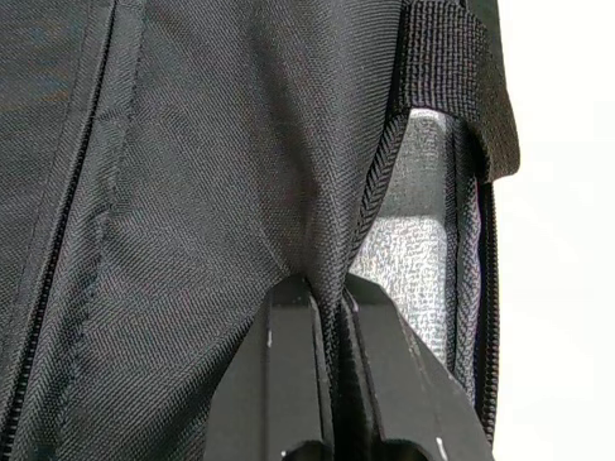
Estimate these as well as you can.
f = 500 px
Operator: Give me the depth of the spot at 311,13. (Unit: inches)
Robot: 4.1 in.
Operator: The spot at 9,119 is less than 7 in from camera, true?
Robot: yes
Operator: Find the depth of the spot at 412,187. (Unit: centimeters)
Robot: Roughly 11.3 cm from the viewpoint.
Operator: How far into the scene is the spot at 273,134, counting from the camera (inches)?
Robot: Approximately 4.1 in.
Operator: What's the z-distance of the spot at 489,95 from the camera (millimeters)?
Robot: The depth is 112 mm.
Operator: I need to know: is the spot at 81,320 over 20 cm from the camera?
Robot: no
